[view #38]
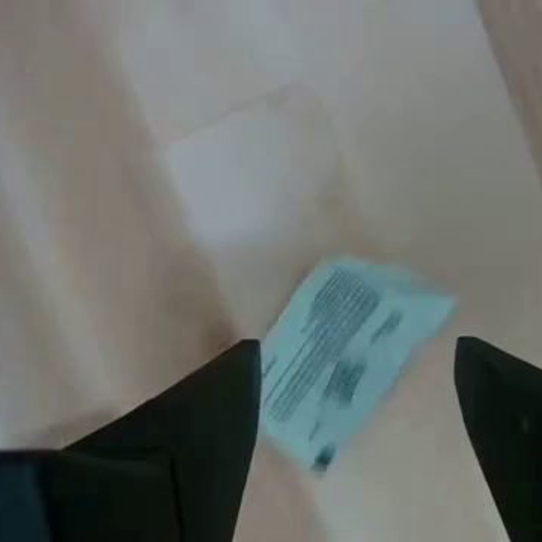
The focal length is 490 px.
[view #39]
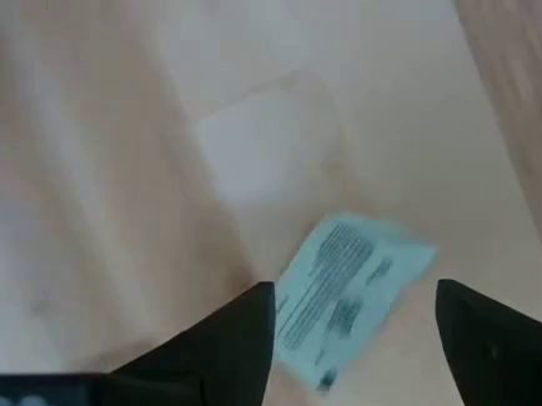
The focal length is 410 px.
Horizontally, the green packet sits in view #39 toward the right.
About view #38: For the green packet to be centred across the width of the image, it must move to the left.
